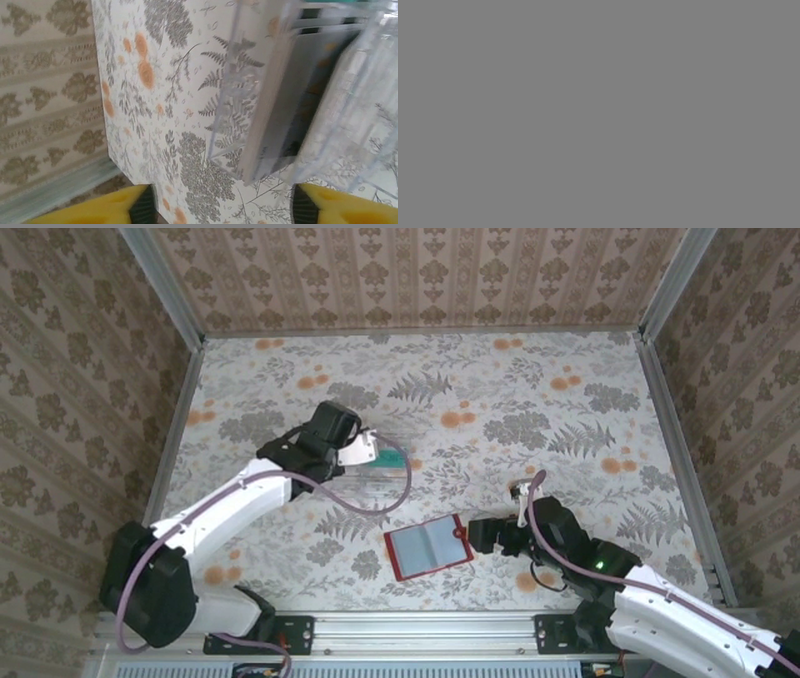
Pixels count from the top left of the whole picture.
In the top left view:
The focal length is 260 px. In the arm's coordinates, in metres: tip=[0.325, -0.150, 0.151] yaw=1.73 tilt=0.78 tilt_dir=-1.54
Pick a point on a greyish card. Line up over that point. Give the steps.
Greyish card: at (280, 113)
Going straight down, the gripper lands at: (323, 123)
Gap right in the picture ≈ -0.008 m
Gap up in the picture ≈ 0.014 m
Picture right, in the arm's axes = (cos(yaw), sin(yaw)) = (cos(1.73), sin(1.73)) = (-0.159, 0.987)
Picture up, in the arm's axes = (-sin(yaw), cos(yaw)) = (-0.987, -0.159)
Move = gap right × picture right + gap up × picture up = -0.008 × (-0.159, 0.987) + 0.014 × (-0.987, -0.159) = (-0.013, -0.010) m
New position = tip + move = (0.325, -0.150) + (-0.013, -0.010) = (0.312, -0.160) m
Distance to move = √((-0.013)² + (-0.010)²) = 0.016 m
Lined up before the move (within 0.02 m)? 0.016 < 0.02, so yes
